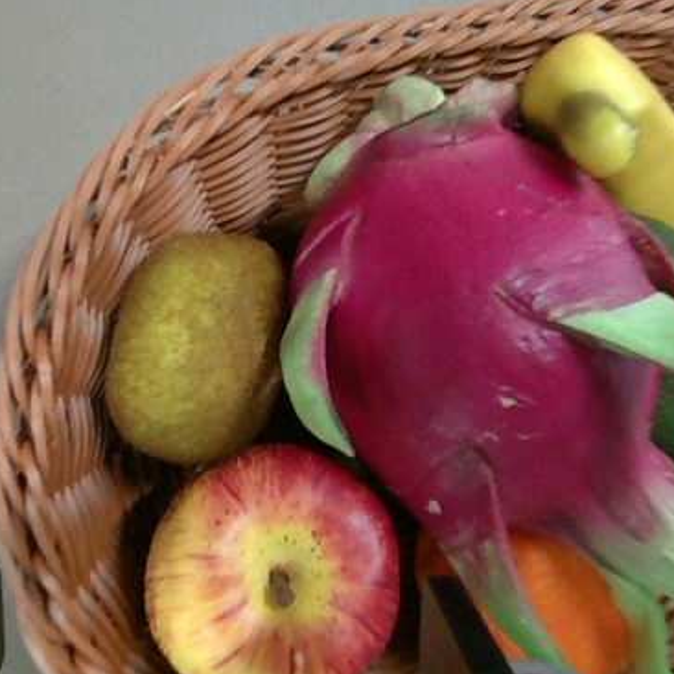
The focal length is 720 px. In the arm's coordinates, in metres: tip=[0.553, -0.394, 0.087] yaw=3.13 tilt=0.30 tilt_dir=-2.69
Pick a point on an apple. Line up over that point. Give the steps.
Apple: pixel (275, 555)
Where the gripper would land: (203, 601)
Gap right in the picture ≈ 0.020 m
Gap up in the picture ≈ 0.008 m
Picture right, in the arm's axes = (cos(yaw), sin(yaw)) = (cos(3.13), sin(3.13)) = (-1.000, 0.012)
Picture up, in the arm's axes = (-sin(yaw), cos(yaw)) = (-0.012, -1.000)
Move = gap right × picture right + gap up × picture up = 0.020 × (-1.000, 0.012) + 0.008 × (-0.012, -1.000) = (-0.020, -0.008) m
New position = tip + move = (0.553, -0.394) + (-0.020, -0.008) = (0.533, -0.402) m
Distance to move = √((-0.020)² + (-0.008)²) = 0.022 m
Lined up before moving (within 0.02 m)? 0.022 ≥ 0.02, so no
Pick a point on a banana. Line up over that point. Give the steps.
Banana: pixel (590, 98)
Where the gripper would land: (203, 601)
Gap right in the picture ≈ 0.096 m
Gap up in the picture ≈ 0.122 m
Picture right, in the arm's axes = (cos(yaw), sin(yaw)) = (cos(3.13), sin(3.13)) = (-1.000, 0.012)
Picture up, in the arm's axes = (-sin(yaw), cos(yaw)) = (-0.012, -1.000)
Move = gap right × picture right + gap up × picture up = 0.096 × (-1.000, 0.012) + 0.122 × (-0.012, -1.000) = (-0.097, -0.121) m
New position = tip + move = (0.553, -0.394) + (-0.097, -0.121) = (0.456, -0.515) m
Distance to move = √((-0.097)² + (-0.121)²) = 0.155 m
Lined up before moving (within 0.02 m)? 0.155 ≥ 0.02, so no
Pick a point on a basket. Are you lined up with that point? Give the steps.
Basket: pixel (218, 155)
Where the gripper would land: (203, 601)
Gap right in the picture ≈ 0.011 m
Gap up in the picture ≈ 0.118 m
Picture right, in the arm's axes = (cos(yaw), sin(yaw)) = (cos(3.13), sin(3.13)) = (-1.000, 0.012)
Picture up, in the arm's axes = (-sin(yaw), cos(yaw)) = (-0.012, -1.000)
Move = gap right × picture right + gap up × picture up = 0.011 × (-1.000, 0.012) + 0.118 × (-0.012, -1.000) = (-0.012, -0.118) m
New position = tip + move = (0.553, -0.394) + (-0.012, -0.118) = (0.541, -0.512) m
Distance to move = √((-0.012)² + (-0.118)²) = 0.119 m
Lined up (within 0.02 m)? 0.119 ≥ 0.02, so no
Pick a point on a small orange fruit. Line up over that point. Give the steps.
Small orange fruit: pixel (569, 595)
Where the gripper would land: (203, 601)
Gap right in the picture ≈ 0.108 m
Gap up in the picture ≈ -0.011 m
Picture right, in the arm's axes = (cos(yaw), sin(yaw)) = (cos(3.13), sin(3.13)) = (-1.000, 0.012)
Picture up, in the arm's axes = (-sin(yaw), cos(yaw)) = (-0.012, -1.000)
Move = gap right × picture right + gap up × picture up = 0.108 × (-1.000, 0.012) + (-0.011) × (-0.012, -1.000) = (-0.108, 0.012) m
New position = tip + move = (0.553, -0.394) + (-0.108, 0.012) = (0.445, -0.382) m
Distance to move = √((-0.108)² + 0.012²) = 0.109 m
Lined up before moving (within 0.02 m)? 0.109 ≥ 0.02, so no
